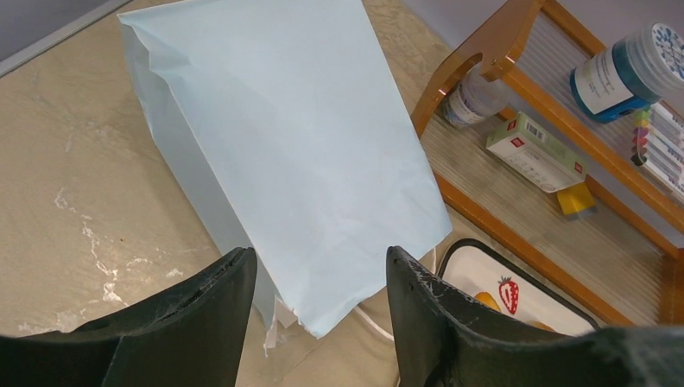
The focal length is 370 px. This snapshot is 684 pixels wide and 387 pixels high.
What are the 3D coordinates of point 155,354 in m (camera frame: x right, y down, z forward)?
(-0.033, 0.029, 0.066)

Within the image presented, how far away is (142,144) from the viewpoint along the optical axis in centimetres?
33.8

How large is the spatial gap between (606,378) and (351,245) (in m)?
0.24

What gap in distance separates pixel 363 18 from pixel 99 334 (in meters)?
0.35

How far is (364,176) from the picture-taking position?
31.3cm

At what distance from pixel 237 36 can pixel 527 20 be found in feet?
0.82

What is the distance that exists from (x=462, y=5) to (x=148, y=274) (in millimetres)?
505

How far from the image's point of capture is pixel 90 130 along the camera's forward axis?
32.3cm

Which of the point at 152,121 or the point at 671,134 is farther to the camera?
the point at 671,134

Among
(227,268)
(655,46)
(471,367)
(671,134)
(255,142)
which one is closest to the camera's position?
(471,367)

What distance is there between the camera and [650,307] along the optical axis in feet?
1.80

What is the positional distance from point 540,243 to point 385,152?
0.29 metres

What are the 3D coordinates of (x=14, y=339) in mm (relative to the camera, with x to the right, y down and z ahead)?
(-37, 16, 41)

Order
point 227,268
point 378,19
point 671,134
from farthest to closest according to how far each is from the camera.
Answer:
1. point 378,19
2. point 671,134
3. point 227,268

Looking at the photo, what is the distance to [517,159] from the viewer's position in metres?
0.47

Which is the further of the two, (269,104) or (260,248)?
(269,104)

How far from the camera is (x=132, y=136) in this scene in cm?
33.6

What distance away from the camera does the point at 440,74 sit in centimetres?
47.2

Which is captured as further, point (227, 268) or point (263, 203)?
point (263, 203)

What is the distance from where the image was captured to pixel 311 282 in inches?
9.76

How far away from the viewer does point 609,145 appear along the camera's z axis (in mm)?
354

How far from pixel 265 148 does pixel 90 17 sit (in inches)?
10.23

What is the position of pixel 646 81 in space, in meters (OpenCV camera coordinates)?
(0.253, -0.093, 0.308)
